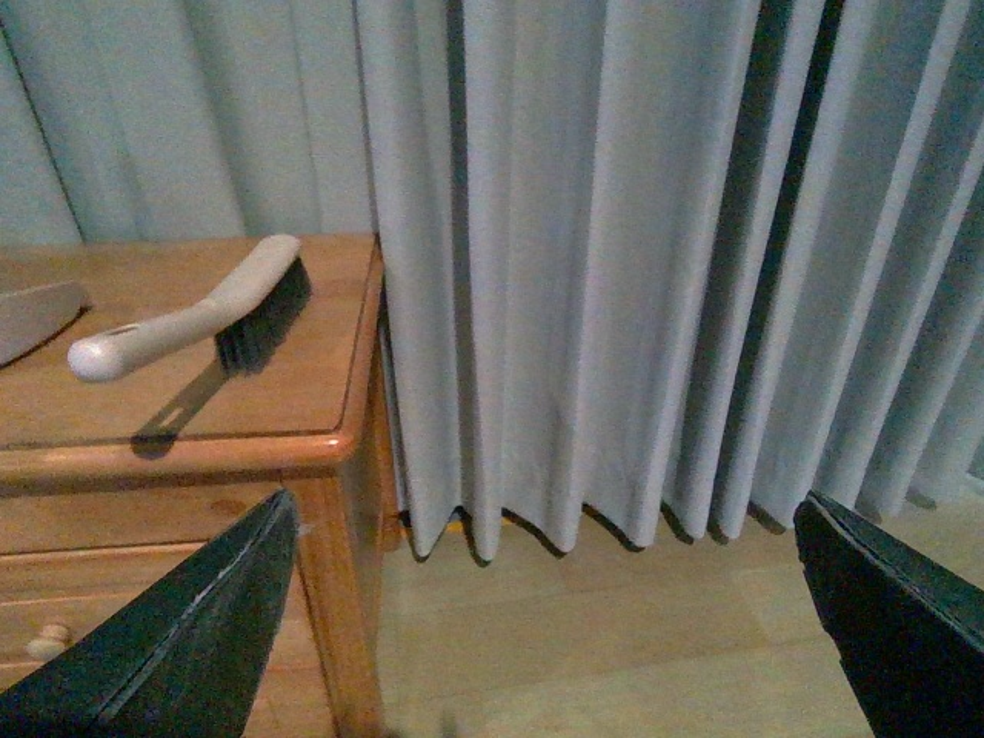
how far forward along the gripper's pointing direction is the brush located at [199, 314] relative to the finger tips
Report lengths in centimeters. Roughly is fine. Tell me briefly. 28 cm in the pointing direction.
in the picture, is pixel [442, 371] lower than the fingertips No.
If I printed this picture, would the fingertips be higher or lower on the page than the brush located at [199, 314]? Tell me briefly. The fingertips are lower in the picture.
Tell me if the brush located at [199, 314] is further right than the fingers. No.
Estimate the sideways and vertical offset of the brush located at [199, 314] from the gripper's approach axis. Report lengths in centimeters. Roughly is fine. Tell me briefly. Shift 19 cm left and 9 cm down.
